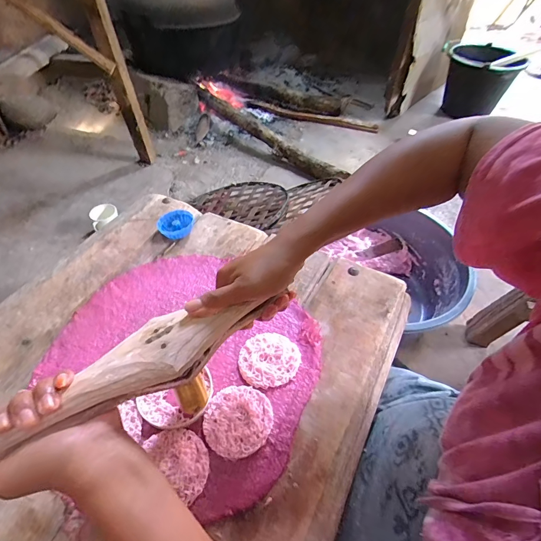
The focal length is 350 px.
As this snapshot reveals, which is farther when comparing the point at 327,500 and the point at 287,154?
the point at 287,154

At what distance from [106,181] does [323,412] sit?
120.4 cm

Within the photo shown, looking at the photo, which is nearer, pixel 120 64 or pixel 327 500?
pixel 327 500

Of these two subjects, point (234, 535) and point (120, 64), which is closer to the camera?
point (234, 535)

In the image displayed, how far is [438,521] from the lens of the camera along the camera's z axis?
282mm

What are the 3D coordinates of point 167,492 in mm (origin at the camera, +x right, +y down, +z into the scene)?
(-85, 184, 288)

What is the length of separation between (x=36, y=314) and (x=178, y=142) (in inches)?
45.14

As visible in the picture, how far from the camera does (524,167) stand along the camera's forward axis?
28.2cm

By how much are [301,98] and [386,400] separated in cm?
143.7

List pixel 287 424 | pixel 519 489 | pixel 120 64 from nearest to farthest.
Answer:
pixel 519 489 → pixel 287 424 → pixel 120 64

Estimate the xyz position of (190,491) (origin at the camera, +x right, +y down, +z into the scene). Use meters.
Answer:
(-0.081, 0.224, 0.352)

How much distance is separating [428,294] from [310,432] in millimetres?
629

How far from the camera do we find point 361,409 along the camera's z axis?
42.6 cm

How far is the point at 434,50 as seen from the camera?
160.7 cm

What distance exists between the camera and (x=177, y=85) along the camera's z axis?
1.457 m

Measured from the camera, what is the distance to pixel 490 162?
316mm

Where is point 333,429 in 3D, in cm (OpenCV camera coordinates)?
(7.3, 18.5, 40.6)

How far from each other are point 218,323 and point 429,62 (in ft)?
5.399

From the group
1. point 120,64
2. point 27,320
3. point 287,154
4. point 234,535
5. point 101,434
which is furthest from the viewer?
point 287,154

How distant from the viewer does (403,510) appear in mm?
342

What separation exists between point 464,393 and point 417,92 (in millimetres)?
1729

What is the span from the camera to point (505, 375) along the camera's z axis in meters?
0.302

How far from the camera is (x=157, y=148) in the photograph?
144.0 centimetres
